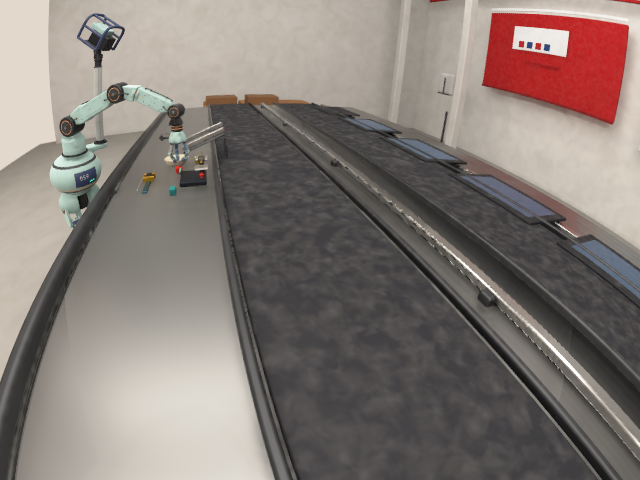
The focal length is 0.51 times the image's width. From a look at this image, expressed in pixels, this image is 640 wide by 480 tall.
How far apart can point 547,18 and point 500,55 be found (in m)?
1.350

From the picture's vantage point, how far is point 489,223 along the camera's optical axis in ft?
3.999

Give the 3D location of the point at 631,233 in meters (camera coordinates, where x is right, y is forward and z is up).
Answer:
(4.789, 3.430, 0.100)

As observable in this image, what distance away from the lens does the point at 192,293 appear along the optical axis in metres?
0.798

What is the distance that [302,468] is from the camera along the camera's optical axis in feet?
1.325

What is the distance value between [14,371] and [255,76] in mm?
7533

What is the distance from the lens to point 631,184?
334.2 centimetres

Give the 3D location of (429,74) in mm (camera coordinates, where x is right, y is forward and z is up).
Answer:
(2910, 7632, 4398)

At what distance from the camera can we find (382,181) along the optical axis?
5.470 feet

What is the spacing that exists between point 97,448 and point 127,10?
7910 mm

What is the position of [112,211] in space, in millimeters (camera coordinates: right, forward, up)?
(-851, 1158, 117)

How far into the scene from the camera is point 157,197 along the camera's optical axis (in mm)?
1298

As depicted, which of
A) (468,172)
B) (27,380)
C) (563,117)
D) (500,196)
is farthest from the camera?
(563,117)

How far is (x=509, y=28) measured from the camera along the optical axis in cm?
467.2

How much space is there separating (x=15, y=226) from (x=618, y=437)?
4.600m

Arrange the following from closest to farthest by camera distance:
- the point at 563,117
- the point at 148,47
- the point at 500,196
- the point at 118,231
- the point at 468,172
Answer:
the point at 118,231, the point at 500,196, the point at 468,172, the point at 563,117, the point at 148,47

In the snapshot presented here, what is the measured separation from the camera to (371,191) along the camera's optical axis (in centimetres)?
147.3

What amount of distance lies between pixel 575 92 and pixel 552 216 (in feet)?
14.655

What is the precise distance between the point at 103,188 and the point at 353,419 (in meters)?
1.376

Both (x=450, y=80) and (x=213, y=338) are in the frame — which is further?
(x=450, y=80)

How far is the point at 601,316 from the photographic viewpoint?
723 mm

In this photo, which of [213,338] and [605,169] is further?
[605,169]

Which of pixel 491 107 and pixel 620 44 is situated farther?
pixel 491 107
